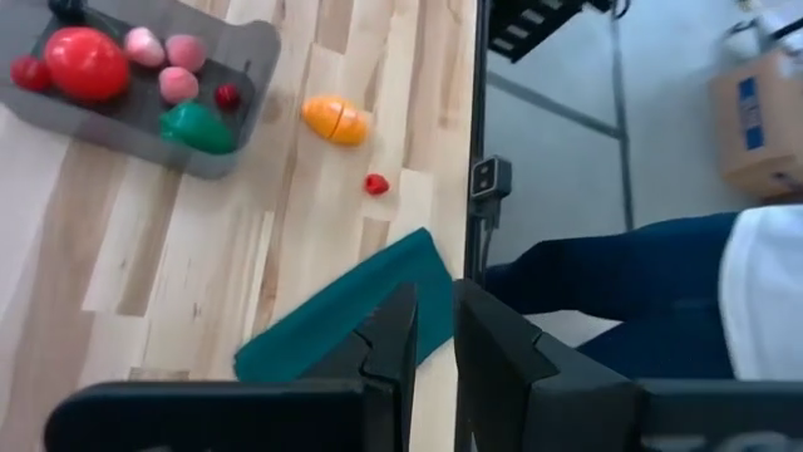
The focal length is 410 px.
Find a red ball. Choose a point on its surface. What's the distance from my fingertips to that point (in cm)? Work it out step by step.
Where the fingertips would meet: at (442, 300), depth ≈ 11.0 cm
Red ball: at (84, 57), depth ≈ 31.9 cm
Ahead = object depth - fingertip depth = 31.9 - 11.0 = 20.9 cm
Right of the fingertips ≈ -26.4 cm
Down from the fingertips ≈ -15.6 cm
Total distance = sqrt(ahead^2 + right^2 + down^2) = sqrt(20.9^2 + (-26.4)^2 + (-15.6)^2) = 37.1 cm
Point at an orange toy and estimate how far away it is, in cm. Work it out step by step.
Position in the image: (335, 118)
Opposite edges: (305, 104), (367, 135)
Apparent size = sqrt((367 - 305)^2 + (135 - 104)^2) = 69 px
Real size ≈ 7.2 cm
Depth = focal length * real size / apparent size = 410 * 7.2 / 69 = 42.8 cm
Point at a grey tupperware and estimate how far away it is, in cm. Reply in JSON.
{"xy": [118, 126], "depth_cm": 29.7}
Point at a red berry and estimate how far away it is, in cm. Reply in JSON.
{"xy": [378, 186], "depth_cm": 44.4}
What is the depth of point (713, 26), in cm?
309.2
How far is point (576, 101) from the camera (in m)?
2.117
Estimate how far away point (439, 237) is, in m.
0.488
